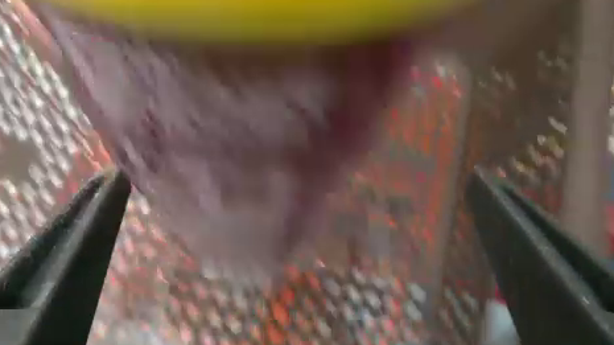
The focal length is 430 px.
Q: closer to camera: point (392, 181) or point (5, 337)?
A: point (5, 337)
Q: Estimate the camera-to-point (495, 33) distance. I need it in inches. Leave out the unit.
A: 10.2
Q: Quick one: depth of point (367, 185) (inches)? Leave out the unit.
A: 9.7
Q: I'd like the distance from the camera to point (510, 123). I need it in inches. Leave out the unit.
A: 9.3
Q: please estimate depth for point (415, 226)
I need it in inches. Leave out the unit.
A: 9.5
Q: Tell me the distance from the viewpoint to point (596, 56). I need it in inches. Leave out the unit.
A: 8.5
